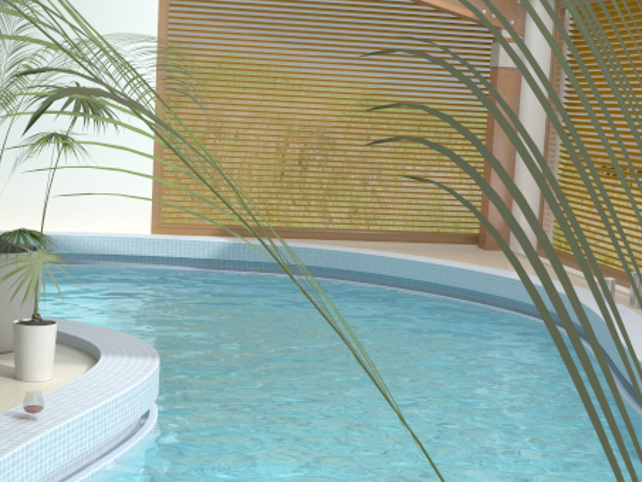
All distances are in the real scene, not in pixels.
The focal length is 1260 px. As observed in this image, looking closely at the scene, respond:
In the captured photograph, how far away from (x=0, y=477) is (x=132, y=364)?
204 centimetres

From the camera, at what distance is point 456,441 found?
287 inches

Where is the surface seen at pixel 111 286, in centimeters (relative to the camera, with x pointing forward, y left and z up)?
(1252, 208, -45)

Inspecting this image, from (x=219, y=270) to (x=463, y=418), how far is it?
6.57 m

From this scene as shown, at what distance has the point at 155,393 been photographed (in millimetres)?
7325

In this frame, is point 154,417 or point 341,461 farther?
point 154,417

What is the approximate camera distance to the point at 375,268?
532 inches

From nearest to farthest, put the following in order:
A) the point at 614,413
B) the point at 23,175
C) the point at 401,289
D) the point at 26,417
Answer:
the point at 26,417 → the point at 614,413 → the point at 401,289 → the point at 23,175

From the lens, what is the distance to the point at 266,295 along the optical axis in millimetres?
12493

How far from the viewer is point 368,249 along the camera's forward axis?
48.1ft

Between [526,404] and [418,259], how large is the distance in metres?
5.03

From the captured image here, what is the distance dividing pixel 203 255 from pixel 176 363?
504 cm

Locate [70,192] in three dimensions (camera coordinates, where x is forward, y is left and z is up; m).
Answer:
(14.57, 2.89, 0.55)

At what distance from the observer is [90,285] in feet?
41.1

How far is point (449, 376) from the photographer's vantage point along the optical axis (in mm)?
9103

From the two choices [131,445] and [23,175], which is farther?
[23,175]

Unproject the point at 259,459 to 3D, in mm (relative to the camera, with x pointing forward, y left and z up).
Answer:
(6707, 330, -1171)

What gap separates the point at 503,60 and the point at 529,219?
14.2 meters

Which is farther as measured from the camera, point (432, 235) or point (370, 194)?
point (370, 194)

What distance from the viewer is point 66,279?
12.8 metres

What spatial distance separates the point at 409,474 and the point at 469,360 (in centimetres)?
322

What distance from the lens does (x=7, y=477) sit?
213 inches

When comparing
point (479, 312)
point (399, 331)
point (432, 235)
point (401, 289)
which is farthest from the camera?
point (432, 235)
